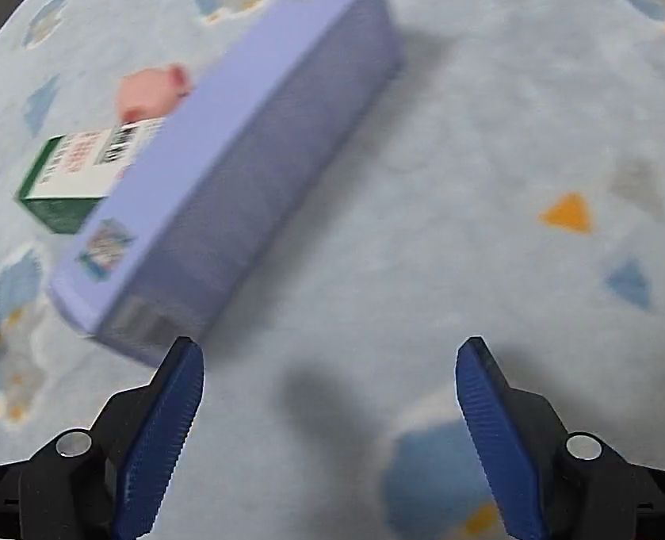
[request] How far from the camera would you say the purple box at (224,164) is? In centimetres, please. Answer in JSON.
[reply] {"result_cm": 13.7}
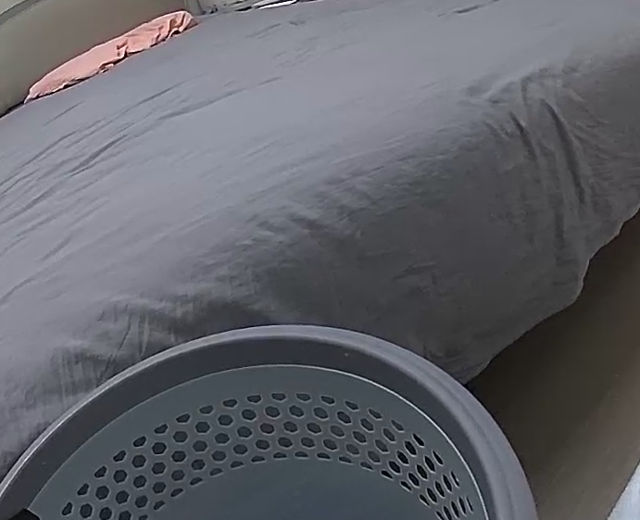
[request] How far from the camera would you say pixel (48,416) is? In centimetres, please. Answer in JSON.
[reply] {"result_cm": 32.1}
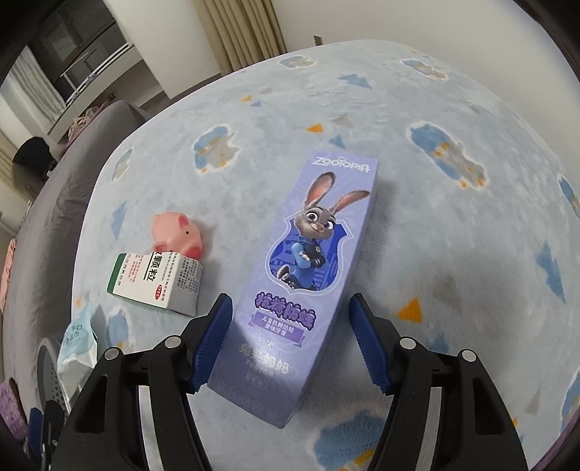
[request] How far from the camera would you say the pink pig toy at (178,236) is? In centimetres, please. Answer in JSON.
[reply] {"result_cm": 14.2}
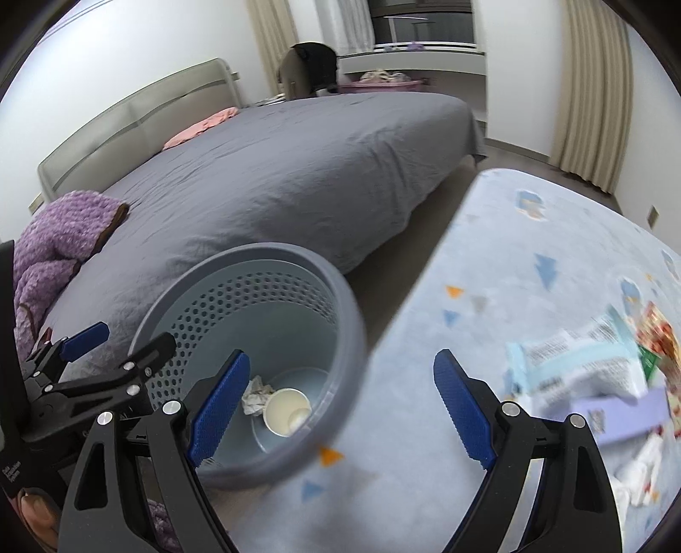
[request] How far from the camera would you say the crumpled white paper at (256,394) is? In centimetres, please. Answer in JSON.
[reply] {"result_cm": 39.8}
